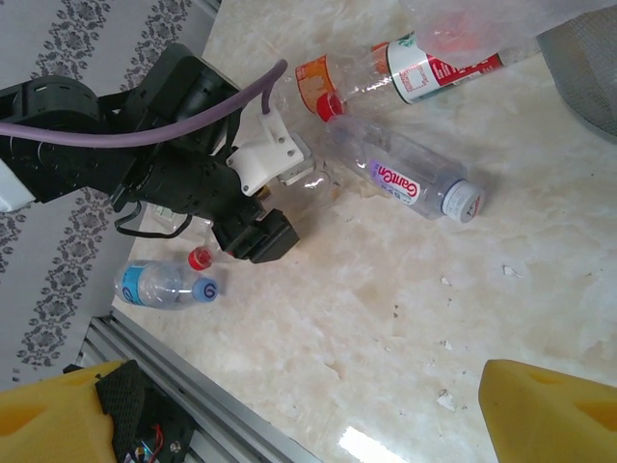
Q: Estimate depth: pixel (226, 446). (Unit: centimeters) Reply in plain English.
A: From where the picture was taken, pixel (226, 446) is about 44.4 centimetres away.
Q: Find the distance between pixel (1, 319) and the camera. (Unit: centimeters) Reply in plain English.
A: Looking through the camera, pixel (1, 319) is about 65.7 centimetres away.
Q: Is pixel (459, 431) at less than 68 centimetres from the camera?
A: Yes.
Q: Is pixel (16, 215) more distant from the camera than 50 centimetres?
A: Yes.
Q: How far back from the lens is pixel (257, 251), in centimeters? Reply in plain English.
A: The estimated depth of pixel (257, 251) from the camera is 39.6 centimetres.
